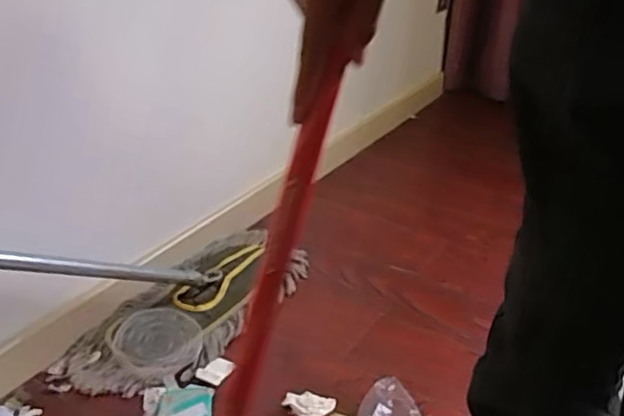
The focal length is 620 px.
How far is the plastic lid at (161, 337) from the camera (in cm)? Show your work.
Endpoints: (109, 342), (202, 342)
Physical size ≈ 15.3 cm
Size in the image = 202 - 109 = 93 px
Distance from the camera = focal length · physical size / size in the image = 620 · 15.3 / 93 = 102.0 cm
